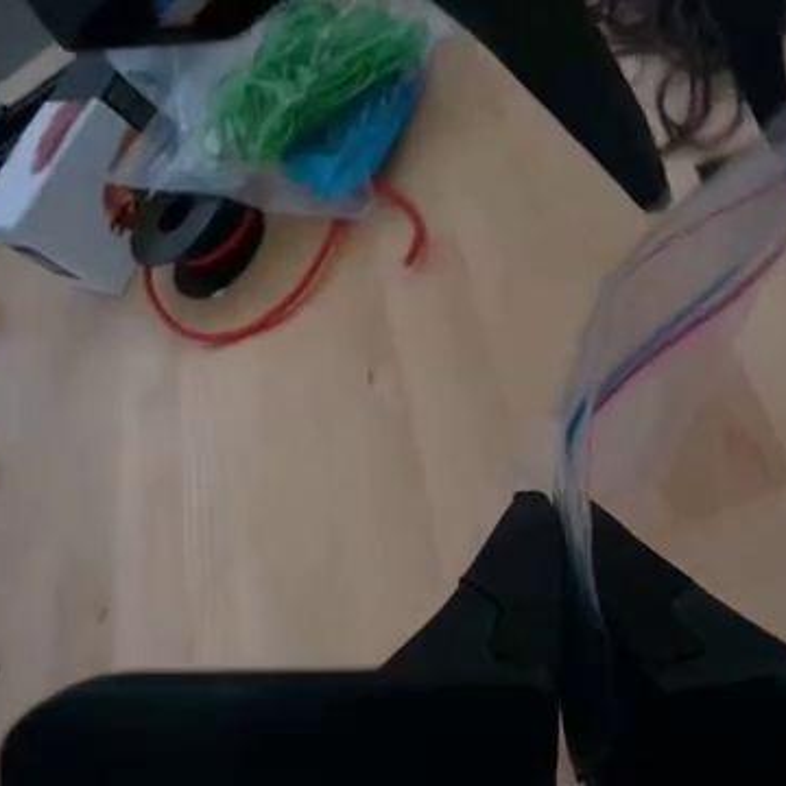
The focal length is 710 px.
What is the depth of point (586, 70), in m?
0.112
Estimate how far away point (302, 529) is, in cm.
30.4
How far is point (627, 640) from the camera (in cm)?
6.7
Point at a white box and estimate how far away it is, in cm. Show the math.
Position in the image: (42, 210)
Endpoints: (40, 265), (119, 119)
Size in the image = √((119 - 40)² + (265 - 119)²) = 166 px
Actual size ≈ 9.7 cm
Distance = focal length × actual size / size in the image = 710 × 9.7 / 166 = 41.5 cm
